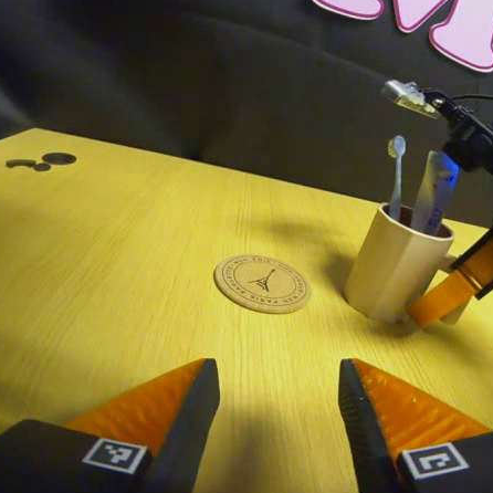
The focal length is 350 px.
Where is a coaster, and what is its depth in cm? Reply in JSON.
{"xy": [255, 279], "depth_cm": 31.0}
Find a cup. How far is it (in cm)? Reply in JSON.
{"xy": [402, 257], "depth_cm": 28.4}
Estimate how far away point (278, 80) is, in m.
0.522
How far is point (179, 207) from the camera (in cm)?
41.7
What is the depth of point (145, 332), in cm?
21.3
